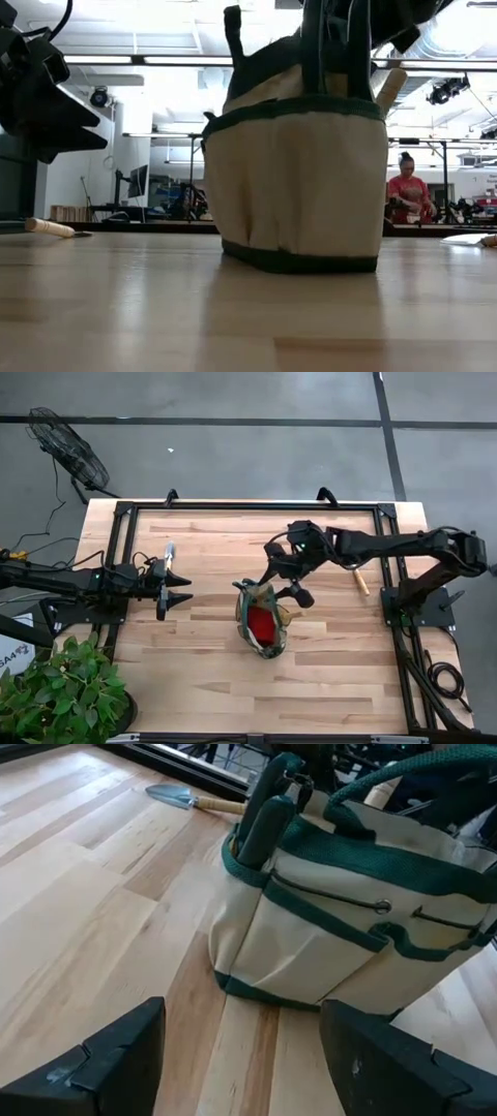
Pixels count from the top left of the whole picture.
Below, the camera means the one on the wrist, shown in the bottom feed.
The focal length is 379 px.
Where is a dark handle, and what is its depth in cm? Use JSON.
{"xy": [265, 814], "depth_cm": 20.9}
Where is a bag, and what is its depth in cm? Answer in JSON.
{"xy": [360, 918], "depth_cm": 23.4}
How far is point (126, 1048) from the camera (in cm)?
7.3
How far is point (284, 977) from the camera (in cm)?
27.7
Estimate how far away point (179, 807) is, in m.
0.583
